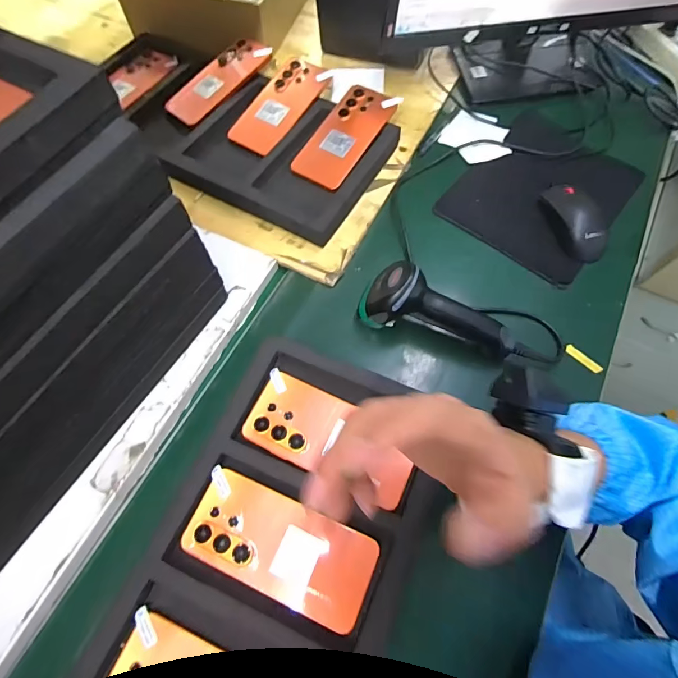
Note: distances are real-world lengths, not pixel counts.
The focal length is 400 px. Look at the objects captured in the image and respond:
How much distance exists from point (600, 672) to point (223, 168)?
0.611 metres

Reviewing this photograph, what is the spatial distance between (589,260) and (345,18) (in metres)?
0.496

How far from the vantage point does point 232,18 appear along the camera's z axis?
672 millimetres

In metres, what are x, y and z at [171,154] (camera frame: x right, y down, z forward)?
(-0.228, -0.251, 0.543)

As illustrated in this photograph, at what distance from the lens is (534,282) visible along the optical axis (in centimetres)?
49.3

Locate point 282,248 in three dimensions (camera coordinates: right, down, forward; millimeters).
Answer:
(-73, -115, 509)

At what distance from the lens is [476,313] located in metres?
0.423

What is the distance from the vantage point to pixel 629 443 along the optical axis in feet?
0.998

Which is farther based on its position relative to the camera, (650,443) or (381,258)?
(381,258)

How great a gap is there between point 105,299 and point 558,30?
0.733 metres

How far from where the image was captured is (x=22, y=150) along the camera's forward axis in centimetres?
23.3

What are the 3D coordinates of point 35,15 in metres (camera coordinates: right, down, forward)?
(-0.561, -0.599, 0.737)

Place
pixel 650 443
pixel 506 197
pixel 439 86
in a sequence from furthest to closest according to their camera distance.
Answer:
1. pixel 439 86
2. pixel 506 197
3. pixel 650 443

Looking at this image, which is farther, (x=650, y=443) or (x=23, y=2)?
(x=23, y=2)

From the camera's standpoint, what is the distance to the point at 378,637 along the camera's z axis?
339mm

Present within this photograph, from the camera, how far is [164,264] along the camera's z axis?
351 millimetres

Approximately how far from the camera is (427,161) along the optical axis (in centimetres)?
58.1

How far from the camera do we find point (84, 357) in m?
0.321

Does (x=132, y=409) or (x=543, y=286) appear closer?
(x=132, y=409)

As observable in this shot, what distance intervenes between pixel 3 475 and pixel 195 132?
1.577 ft

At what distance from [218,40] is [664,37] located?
742 mm

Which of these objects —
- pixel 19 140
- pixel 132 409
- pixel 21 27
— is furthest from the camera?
pixel 21 27

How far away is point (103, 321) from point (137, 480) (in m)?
0.180
